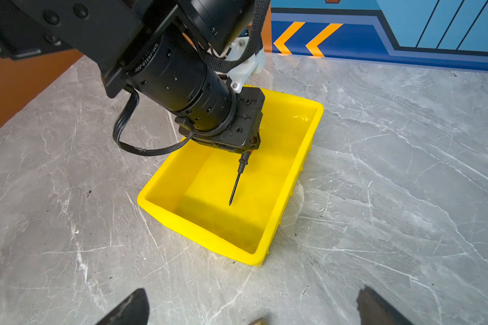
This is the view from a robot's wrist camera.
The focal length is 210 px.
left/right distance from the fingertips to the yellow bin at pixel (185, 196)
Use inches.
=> Just about 4.3 in left.
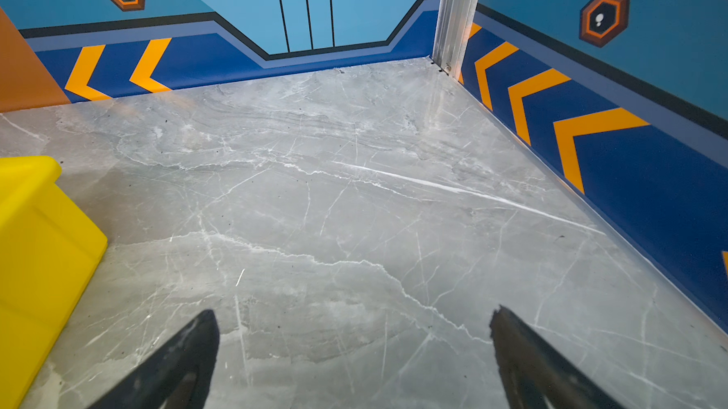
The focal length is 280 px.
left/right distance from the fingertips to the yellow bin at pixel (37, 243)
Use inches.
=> Just about 7.1 in left.
